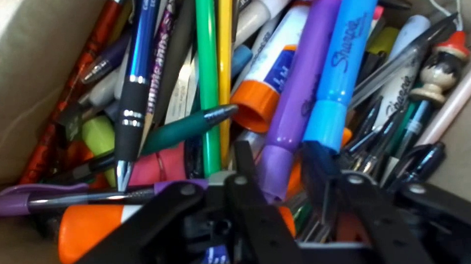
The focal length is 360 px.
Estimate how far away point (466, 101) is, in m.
0.186
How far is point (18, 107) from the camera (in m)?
0.162
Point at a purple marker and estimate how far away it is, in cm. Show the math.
Position in the image: (288, 124)
Edge pixels: (282, 93), (313, 103)
Apparent span = √((313 - 282)² + (103 - 93)²) = 33 px
Actual span ≈ 1.6 cm
Depth = focal length × actual span / apparent span = 360 × 1.6 / 33 = 17.5 cm
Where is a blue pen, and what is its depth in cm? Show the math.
Position in the image: (326, 124)
Edge pixels: (331, 40), (364, 49)
Apparent span = √((364 - 331)² + (49 - 40)²) = 34 px
Actual span ≈ 1.6 cm
Depth = focal length × actual span / apparent span = 360 × 1.6 / 34 = 16.9 cm
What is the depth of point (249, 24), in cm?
21.5
